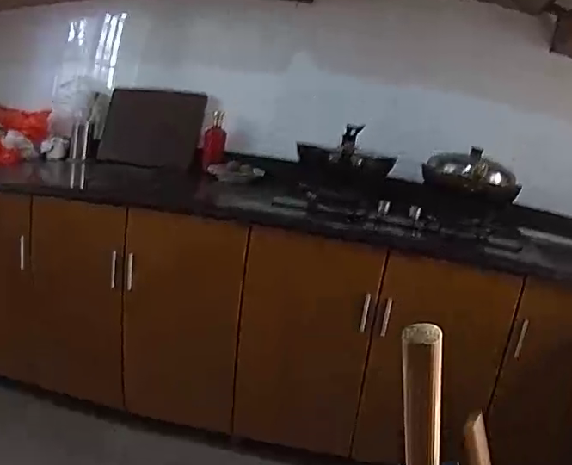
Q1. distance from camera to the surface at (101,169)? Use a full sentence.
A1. The distance between the lens and the surface at (101,169) is 188.7 centimeters.

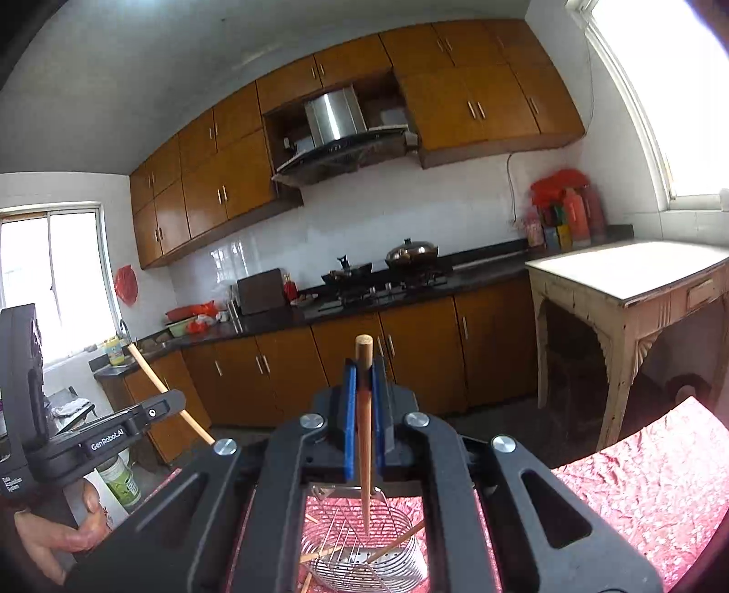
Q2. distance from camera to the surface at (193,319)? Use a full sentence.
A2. The distance between the lens and the surface at (193,319) is 204.8 centimeters.

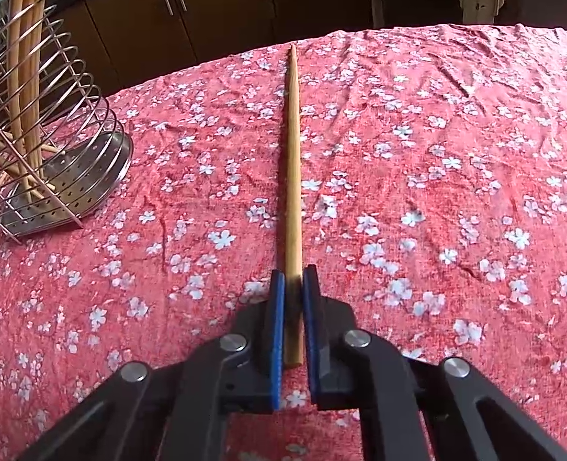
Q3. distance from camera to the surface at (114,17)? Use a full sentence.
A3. The distance between the lens and the surface at (114,17) is 97.6 centimeters.

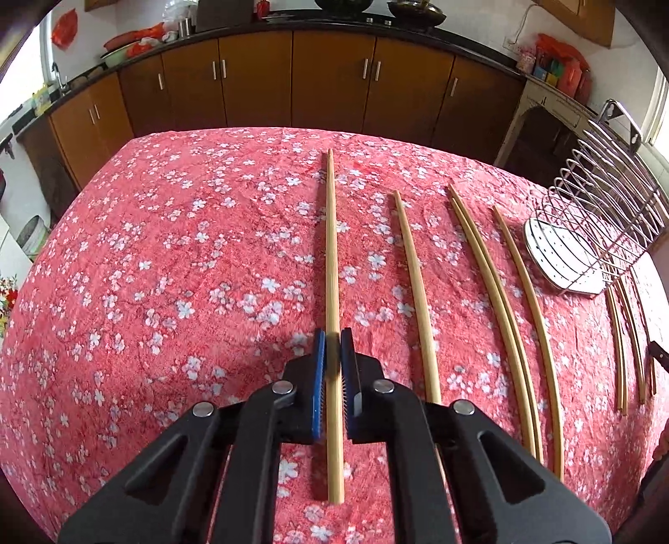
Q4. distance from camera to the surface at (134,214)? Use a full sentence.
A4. The distance between the lens and the surface at (134,214) is 17.0 centimeters.

